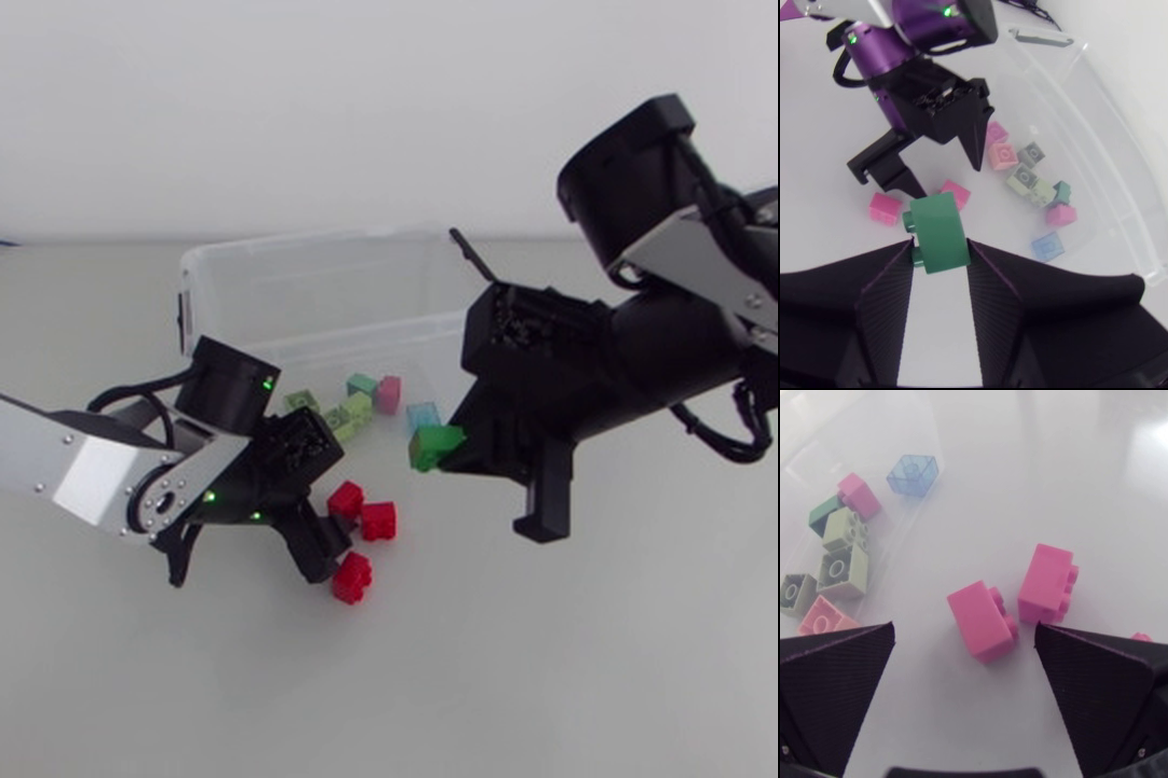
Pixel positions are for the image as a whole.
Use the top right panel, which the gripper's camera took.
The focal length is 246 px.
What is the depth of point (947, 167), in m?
0.325
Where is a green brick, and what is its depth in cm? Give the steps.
Location: (940, 229)
Opposite edges: (926, 197), (944, 270)
Apparent size = √((944 - 926)² + (270 - 197)²) = 75 px
True size ≈ 3.1 cm
Depth = focal length · true size / apparent size = 246 · 3.1 / 75 = 10.2 cm
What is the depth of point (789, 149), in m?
0.280
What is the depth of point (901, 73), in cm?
17.7
